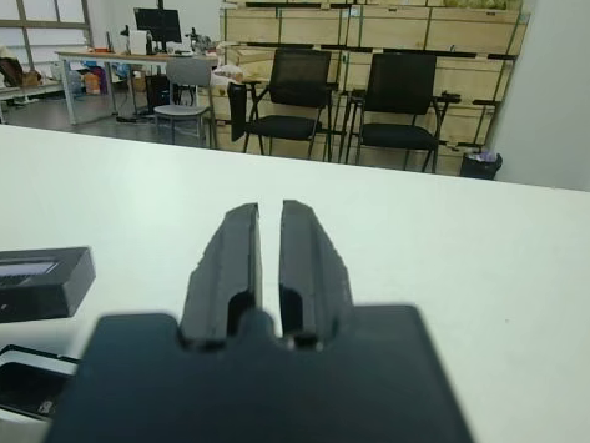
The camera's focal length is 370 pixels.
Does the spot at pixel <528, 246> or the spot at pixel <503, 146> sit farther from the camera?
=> the spot at pixel <503, 146>
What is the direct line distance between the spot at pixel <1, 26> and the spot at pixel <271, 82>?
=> about 349 cm
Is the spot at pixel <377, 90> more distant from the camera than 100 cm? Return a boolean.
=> true
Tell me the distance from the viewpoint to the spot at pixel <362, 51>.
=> about 289 cm
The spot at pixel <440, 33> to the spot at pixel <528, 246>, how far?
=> about 278 cm
